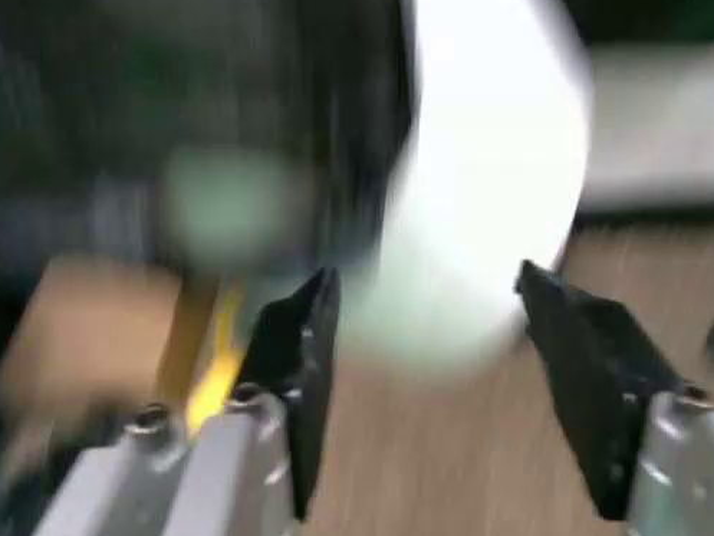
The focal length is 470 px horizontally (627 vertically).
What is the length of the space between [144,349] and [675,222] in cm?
67.2

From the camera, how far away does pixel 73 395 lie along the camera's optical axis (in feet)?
2.098

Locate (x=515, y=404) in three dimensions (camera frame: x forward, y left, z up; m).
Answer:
(0.495, -0.172, -0.111)

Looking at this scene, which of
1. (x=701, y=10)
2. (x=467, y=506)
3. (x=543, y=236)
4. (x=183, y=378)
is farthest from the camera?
(x=183, y=378)

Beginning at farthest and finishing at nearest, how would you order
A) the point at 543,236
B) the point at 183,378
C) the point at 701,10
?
the point at 183,378
the point at 701,10
the point at 543,236

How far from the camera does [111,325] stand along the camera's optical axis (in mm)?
674

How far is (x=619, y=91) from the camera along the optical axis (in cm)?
45.5

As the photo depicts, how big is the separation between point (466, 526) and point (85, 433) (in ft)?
1.647

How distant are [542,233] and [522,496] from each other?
268 millimetres

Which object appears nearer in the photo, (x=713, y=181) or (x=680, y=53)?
(x=680, y=53)

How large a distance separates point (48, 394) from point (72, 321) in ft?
0.300

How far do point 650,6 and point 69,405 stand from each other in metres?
0.749

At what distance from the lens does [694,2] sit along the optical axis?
0.335 m

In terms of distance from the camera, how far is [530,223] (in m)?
0.249

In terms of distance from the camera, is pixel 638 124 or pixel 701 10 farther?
pixel 638 124

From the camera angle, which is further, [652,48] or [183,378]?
[183,378]

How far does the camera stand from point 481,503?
1.473ft

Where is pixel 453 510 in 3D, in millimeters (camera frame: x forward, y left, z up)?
(453, -96, -182)

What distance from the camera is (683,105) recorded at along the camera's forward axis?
0.448 m

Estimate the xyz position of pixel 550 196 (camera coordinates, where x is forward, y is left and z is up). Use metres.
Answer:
(0.250, -0.106, 0.029)

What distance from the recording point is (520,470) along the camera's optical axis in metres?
0.456

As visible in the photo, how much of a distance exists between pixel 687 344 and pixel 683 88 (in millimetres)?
192

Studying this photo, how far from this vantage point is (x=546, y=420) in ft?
1.564
